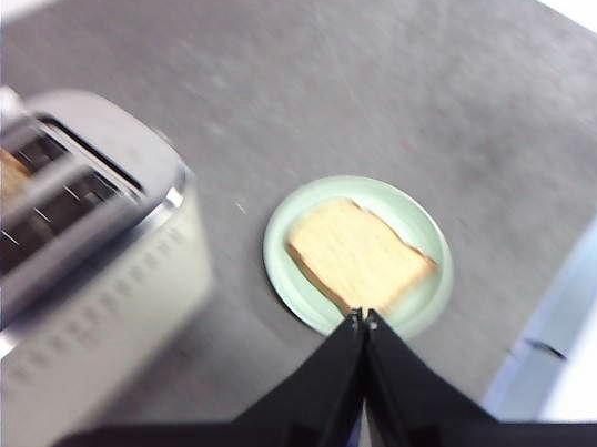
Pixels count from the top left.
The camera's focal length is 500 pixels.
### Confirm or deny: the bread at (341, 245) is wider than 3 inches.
Yes

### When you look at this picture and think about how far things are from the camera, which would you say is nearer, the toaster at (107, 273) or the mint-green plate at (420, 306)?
toaster

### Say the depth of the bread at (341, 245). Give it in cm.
55.5

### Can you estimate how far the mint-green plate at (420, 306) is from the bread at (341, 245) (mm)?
108

